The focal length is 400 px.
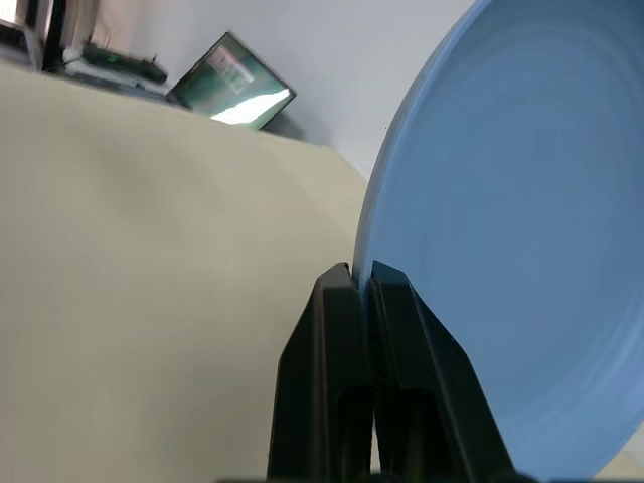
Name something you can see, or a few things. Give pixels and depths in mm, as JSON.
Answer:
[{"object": "lit screen", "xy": [232, 91], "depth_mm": 806}]

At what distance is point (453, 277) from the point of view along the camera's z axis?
129 mm

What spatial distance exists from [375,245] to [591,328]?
0.140 meters

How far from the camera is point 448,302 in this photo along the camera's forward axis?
0.129m

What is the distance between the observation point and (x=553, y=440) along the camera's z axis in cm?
15.6

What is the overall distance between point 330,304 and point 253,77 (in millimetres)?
812

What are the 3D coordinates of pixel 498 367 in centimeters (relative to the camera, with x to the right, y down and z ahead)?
(6.8, 4.7, 14.8)

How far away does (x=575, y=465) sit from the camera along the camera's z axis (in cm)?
15.4

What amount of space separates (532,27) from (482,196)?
5.1cm

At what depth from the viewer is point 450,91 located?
109mm

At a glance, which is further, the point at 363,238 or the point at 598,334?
the point at 598,334

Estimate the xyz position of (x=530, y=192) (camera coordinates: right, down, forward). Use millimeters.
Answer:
(74, -17, 136)

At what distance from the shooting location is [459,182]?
0.398ft

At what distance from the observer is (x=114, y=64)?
2.824ft

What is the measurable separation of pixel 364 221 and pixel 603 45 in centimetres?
11.5

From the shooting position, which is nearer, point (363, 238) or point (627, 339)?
point (363, 238)

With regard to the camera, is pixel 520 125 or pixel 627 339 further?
pixel 627 339

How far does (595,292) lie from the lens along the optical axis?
16.7 centimetres
